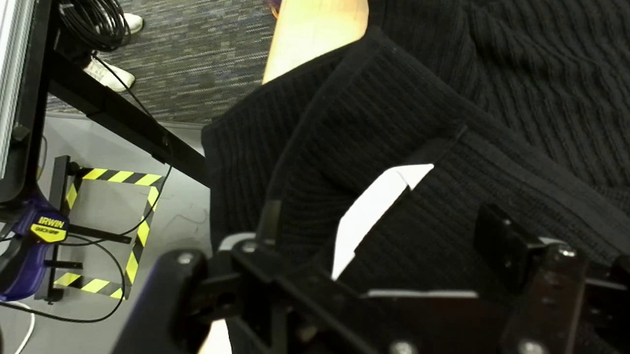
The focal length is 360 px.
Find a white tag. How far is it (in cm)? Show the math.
Position in the image: (372, 206)
Opposite edges: (357, 199), (379, 219)
Apparent size = √((379 - 357)² + (219 - 199)²) = 30 px
Actual size ≈ 1.5 cm
Depth = focal length · actual size / apparent size = 360 · 1.5 / 30 = 18.0 cm
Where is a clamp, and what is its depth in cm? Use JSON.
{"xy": [37, 241], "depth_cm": 47.0}
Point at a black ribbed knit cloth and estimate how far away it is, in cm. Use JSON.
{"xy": [315, 137], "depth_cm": 20.9}
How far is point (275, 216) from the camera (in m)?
0.14
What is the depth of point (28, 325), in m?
1.41
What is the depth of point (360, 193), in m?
0.20
